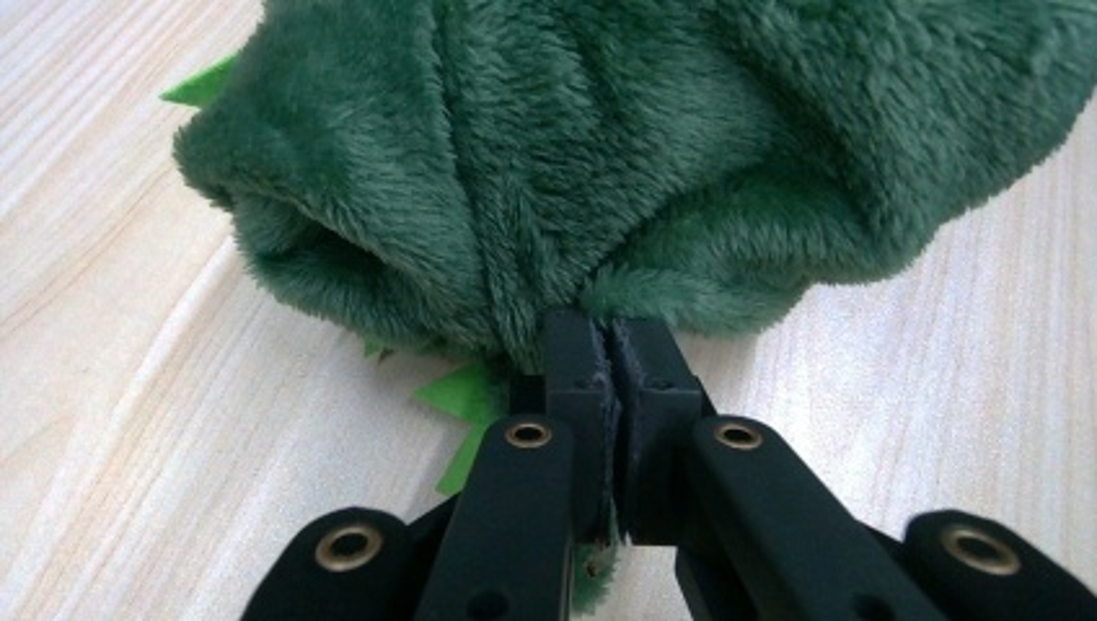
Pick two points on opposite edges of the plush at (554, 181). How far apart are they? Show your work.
Actual size ≈ 11.1 cm
Endpoints: (190, 181), (1012, 181)
Size in the image = 1012 - 190 = 822 px
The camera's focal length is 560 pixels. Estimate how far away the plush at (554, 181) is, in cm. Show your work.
Distance = focal length · actual size / size in the image = 560 · 11.1 / 822 = 7.6 cm
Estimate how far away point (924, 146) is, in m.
0.07
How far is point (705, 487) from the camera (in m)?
0.06
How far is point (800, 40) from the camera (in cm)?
6.5
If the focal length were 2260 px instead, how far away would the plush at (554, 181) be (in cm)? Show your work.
Distance = focal length · actual size / size in the image = 2260 · 11.1 / 822 = 30.5 cm
